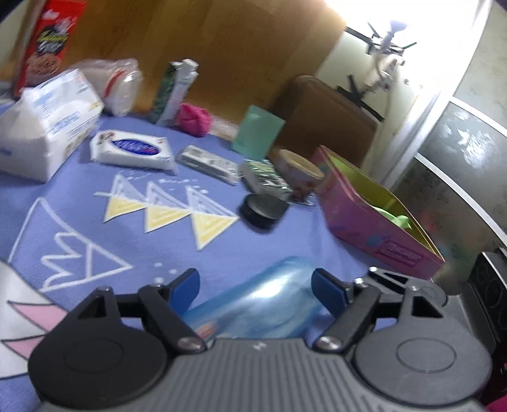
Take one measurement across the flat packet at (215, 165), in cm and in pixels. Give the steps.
Real size ~ 8.6 cm
Endpoints: (181, 151), (239, 176)
Size in pixels = sqrt((239 - 181)**2 + (176 - 151)**2) = 63 px
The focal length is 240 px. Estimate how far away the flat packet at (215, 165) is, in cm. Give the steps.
Depth = focal length * real size / size in pixels = 240 * 8.6 / 63 = 32.8 cm
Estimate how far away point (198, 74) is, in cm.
42.9
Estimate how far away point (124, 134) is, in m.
0.246
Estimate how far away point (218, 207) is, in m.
0.252
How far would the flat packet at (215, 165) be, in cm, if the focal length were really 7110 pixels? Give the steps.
Depth = focal length * real size / size in pixels = 7110 * 8.6 / 63 = 970.6 cm
